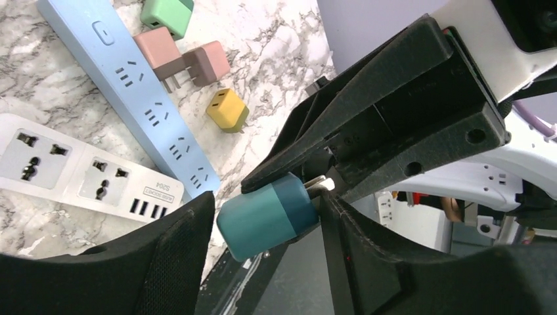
### gripper close to the white power strip at pixel (54,168): should it move right or left to back off?
right

### I need the white power strip at pixel (54,168) at the teal plug at pixel (269,214). Do I move it left or right in the picture?
right

### From the camera's view, does the yellow plug at pixel (226,111) sit to the right or to the left of the blue power strip at pixel (87,25)?
right

### Measured from the yellow plug at pixel (226,111), is the white power strip at pixel (54,168) up or down in the camera frame?
down

